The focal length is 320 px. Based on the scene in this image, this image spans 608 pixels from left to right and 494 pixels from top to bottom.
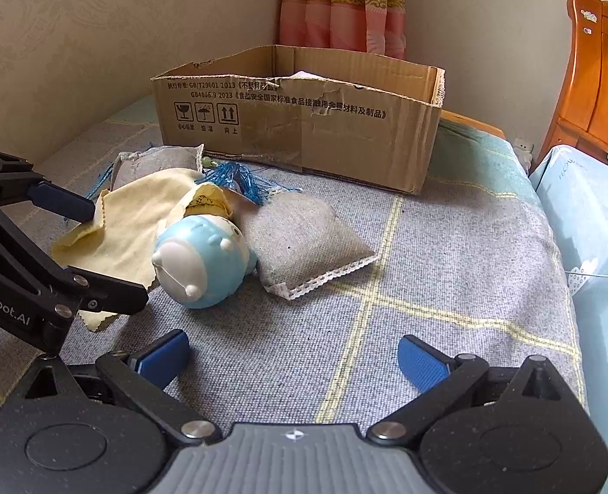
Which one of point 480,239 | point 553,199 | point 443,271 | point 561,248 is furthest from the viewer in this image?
point 553,199

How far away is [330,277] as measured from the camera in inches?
6.84

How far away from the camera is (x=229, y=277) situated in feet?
0.48

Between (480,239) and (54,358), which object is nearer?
(54,358)

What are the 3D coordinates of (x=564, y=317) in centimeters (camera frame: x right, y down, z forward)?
(17.7, 4.5, 16.2)

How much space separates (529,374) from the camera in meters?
0.07

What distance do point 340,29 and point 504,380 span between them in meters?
0.88

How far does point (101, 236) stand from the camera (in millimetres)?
191

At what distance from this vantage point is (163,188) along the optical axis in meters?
0.20

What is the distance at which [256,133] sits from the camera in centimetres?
25.1

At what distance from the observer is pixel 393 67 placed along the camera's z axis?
1.246 ft

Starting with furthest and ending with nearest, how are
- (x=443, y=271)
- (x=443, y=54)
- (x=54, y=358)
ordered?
(x=443, y=54), (x=443, y=271), (x=54, y=358)

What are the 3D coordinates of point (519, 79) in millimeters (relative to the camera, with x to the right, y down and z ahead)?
(794, -624, 875)

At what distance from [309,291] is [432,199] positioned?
0.14 m

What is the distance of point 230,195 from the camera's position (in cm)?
19.8

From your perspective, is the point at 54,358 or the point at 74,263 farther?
the point at 74,263

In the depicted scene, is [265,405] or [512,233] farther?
[512,233]

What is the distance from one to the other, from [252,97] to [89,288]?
0.18m

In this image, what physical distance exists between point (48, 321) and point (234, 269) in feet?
0.28

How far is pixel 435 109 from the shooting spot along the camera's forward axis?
0.618ft

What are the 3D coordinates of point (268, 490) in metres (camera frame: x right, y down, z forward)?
(-0.005, 0.036, 0.038)

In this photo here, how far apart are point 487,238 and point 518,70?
3.666ft

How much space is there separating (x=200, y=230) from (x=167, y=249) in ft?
0.06
